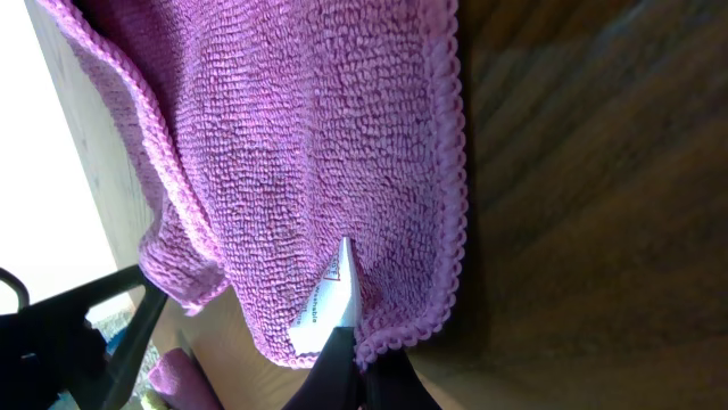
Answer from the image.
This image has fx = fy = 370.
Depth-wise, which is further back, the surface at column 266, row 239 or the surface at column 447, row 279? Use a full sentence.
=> From the camera's viewpoint, the farther of the surface at column 266, row 239 and the surface at column 447, row 279 is the surface at column 266, row 239.
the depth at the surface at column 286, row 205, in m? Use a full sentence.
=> Looking through the camera, the surface at column 286, row 205 is about 0.102 m away.
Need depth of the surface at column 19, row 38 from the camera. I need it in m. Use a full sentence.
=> Relative to the camera, the surface at column 19, row 38 sits at a depth of 0.436 m.
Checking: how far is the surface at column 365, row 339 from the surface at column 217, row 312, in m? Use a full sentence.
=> Between the surface at column 365, row 339 and the surface at column 217, row 312, the distance is 0.194 m.
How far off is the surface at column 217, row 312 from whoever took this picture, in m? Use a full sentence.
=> As far as I can tell, the surface at column 217, row 312 is 0.238 m from the camera.
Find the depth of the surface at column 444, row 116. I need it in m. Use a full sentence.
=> The surface at column 444, row 116 appears at a camera distance of 0.059 m.
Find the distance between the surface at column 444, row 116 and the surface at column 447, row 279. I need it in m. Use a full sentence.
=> Between the surface at column 444, row 116 and the surface at column 447, row 279, the distance is 0.030 m.
